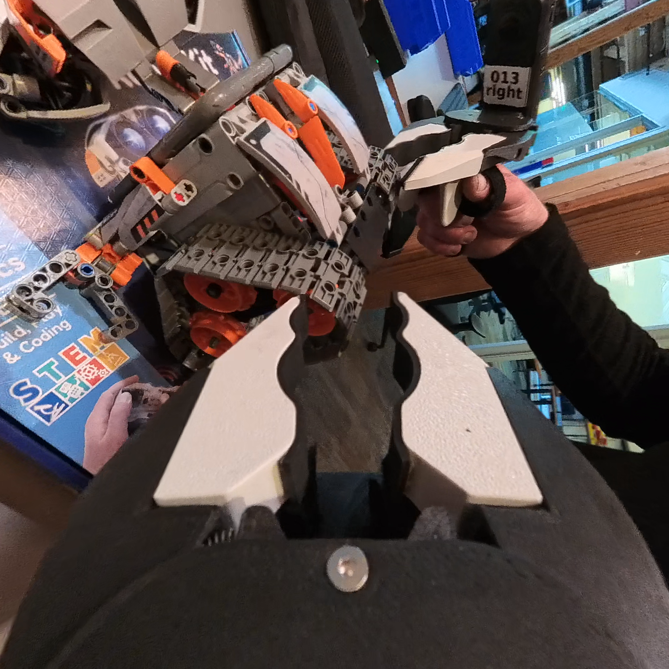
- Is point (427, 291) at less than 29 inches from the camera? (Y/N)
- N
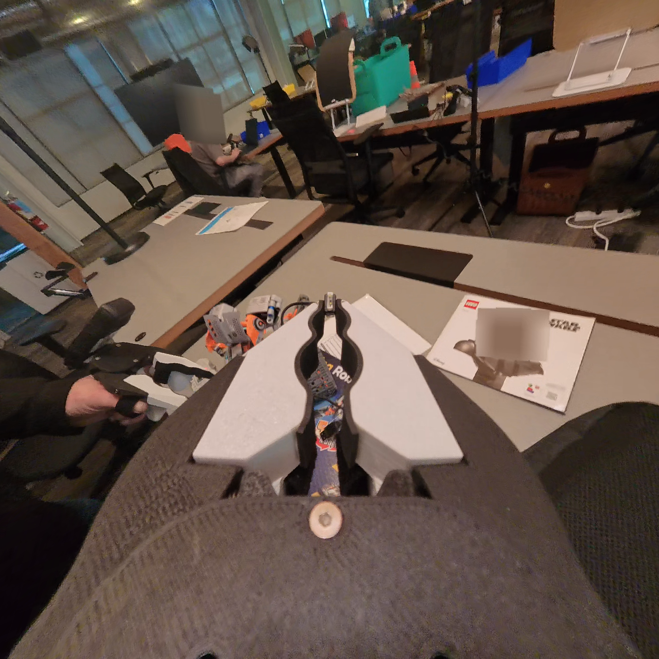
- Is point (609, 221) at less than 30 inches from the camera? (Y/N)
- N
